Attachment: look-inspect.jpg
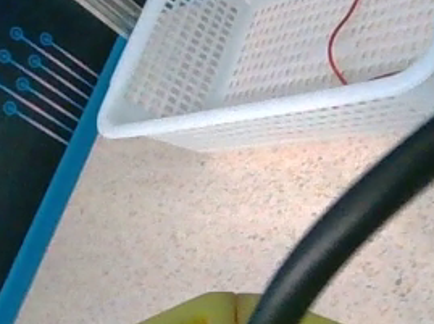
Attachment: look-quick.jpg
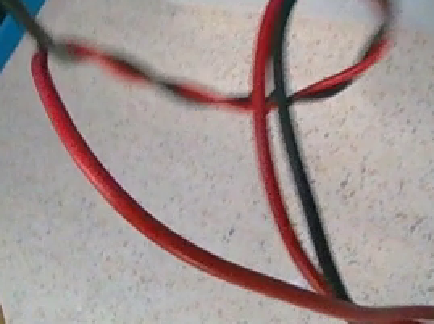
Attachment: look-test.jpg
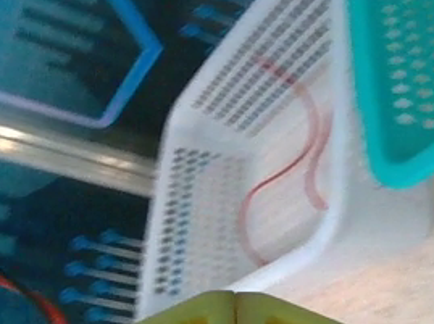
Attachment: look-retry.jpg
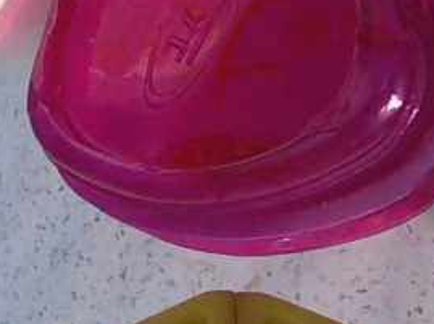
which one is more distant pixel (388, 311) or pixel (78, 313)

Pixel (78, 313).

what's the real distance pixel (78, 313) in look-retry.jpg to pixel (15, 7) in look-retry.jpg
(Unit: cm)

15.6 centimetres.

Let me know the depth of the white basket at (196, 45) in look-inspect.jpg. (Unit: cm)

65.2 centimetres.

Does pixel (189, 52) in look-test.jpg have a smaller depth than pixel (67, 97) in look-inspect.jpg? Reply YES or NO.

YES.

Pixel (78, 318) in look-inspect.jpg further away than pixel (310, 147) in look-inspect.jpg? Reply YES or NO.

YES.

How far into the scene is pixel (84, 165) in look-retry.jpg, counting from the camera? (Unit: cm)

13.9 centimetres.

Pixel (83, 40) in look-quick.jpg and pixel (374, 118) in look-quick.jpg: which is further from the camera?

Pixel (83, 40) in look-quick.jpg.

